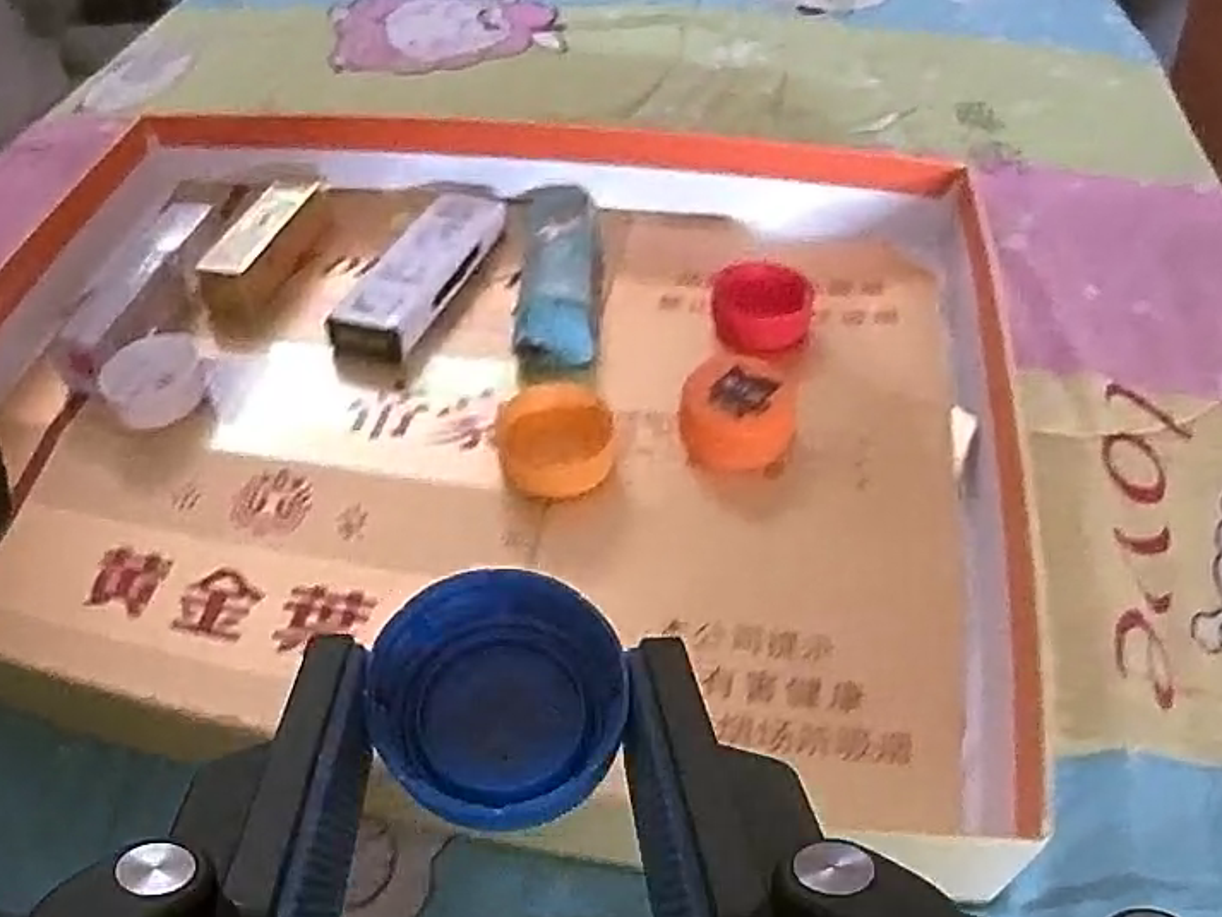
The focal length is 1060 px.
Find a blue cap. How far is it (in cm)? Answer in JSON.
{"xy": [501, 724], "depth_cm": 12.2}
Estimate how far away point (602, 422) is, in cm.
26.6
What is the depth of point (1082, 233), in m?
0.35
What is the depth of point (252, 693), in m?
0.23
